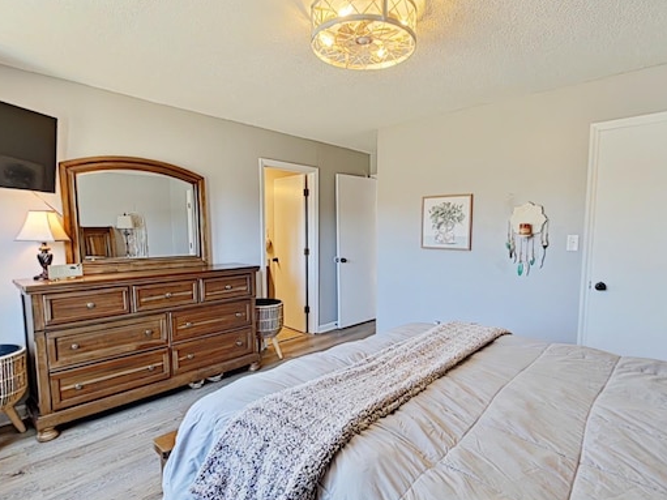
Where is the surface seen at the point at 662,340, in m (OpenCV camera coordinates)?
(2.18, 0.60, 2.37)

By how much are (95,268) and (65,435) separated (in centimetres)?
117

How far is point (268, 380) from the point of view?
4.69 feet

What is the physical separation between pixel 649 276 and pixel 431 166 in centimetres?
189

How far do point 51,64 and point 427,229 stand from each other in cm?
301

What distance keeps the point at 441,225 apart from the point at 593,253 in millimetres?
1223

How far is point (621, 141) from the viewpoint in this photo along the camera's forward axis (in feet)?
8.17

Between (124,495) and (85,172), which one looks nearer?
(124,495)

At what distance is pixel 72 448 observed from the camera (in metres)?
2.37

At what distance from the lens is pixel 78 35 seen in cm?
220

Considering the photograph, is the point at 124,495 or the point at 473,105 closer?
the point at 124,495

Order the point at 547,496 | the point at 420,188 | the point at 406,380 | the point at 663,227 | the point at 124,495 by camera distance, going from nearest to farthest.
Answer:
1. the point at 547,496
2. the point at 406,380
3. the point at 124,495
4. the point at 663,227
5. the point at 420,188

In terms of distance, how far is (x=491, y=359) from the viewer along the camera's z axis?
165cm

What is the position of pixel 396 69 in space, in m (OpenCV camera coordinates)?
(0.42, -1.17, 2.52)

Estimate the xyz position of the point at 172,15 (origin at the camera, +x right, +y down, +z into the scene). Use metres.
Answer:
(-0.77, -1.14, 1.96)

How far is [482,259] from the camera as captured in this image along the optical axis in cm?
320

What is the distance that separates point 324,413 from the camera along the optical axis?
3.70 ft

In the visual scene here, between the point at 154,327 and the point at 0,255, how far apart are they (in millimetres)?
1056

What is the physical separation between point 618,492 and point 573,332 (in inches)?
89.0

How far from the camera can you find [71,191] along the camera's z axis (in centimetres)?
295

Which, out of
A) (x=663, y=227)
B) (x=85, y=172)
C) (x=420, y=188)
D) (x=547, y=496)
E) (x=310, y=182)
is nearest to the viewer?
(x=547, y=496)

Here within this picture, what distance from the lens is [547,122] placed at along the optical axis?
2.83 m
